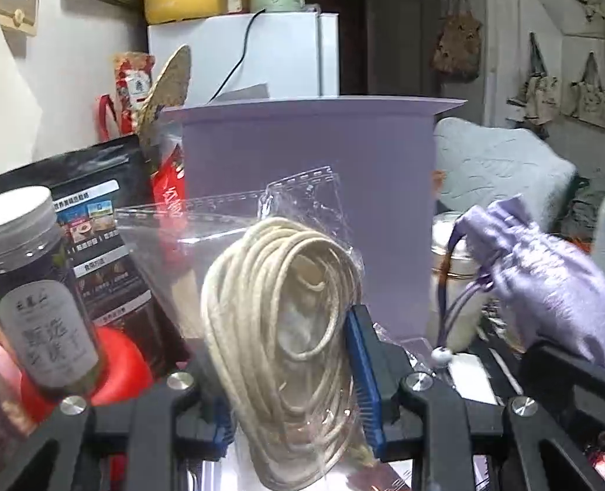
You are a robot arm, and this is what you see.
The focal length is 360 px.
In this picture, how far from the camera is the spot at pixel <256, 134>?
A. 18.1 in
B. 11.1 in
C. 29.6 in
B
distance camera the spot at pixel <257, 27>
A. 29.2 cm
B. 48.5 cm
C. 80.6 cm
C
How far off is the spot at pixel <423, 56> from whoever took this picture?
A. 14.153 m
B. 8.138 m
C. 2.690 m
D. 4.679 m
C
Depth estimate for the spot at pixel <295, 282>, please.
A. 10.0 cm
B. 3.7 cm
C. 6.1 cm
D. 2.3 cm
A
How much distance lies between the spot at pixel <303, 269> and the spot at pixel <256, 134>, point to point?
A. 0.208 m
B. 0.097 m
A
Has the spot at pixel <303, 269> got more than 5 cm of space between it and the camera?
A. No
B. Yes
B
